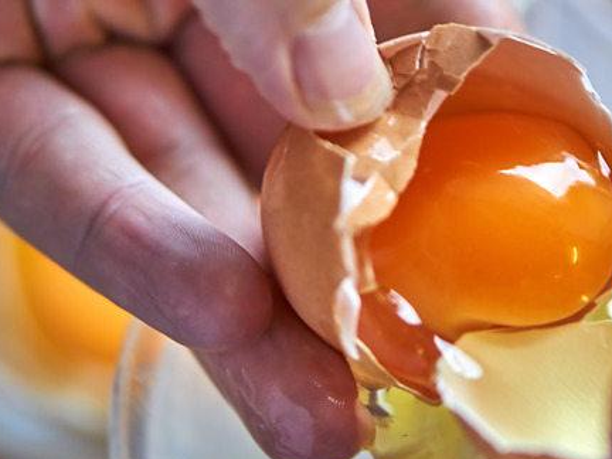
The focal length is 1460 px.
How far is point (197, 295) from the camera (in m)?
0.19
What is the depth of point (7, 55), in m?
0.23
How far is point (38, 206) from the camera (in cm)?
20.8
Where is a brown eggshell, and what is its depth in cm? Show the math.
Position in the image: (386, 163)
Edge pixels: (272, 262), (575, 64)
Size in the image = sqrt((575 - 272)^2 + (262 - 64)^2) = 362 px
True size ≈ 4.3 cm
Distance = focal length * true size / size in the image = 1460 * 4.3 / 362 = 17.3 cm
